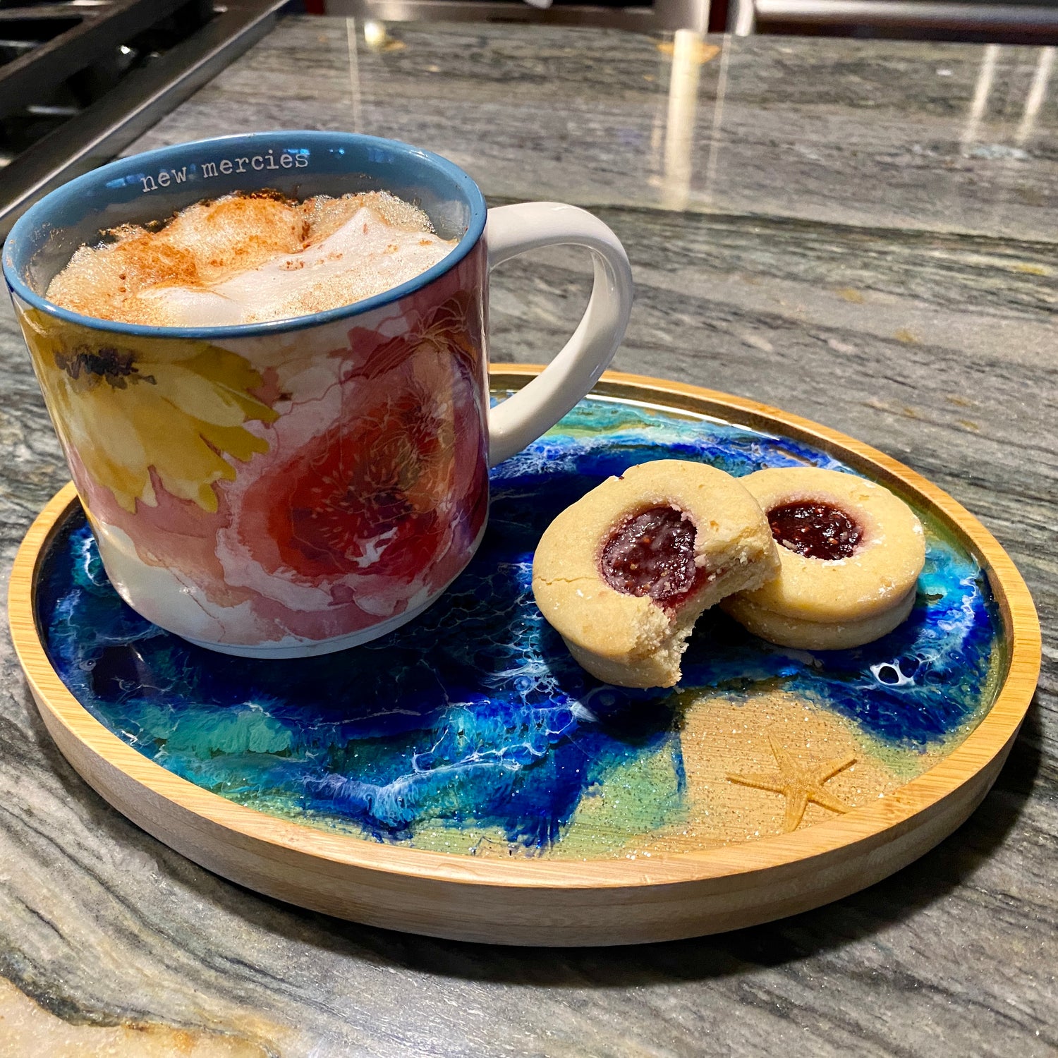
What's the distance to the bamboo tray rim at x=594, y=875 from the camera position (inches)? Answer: Around 10.9 in.
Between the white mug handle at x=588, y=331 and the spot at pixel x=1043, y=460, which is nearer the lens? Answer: The white mug handle at x=588, y=331.
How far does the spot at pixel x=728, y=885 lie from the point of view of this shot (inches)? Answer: Around 11.0 in.
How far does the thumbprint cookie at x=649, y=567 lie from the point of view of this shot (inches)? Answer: Around 12.8 in.
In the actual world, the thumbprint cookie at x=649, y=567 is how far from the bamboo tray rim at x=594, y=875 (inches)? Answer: Around 2.9 in.
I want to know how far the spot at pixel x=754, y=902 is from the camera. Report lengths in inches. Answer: Around 11.3 in.
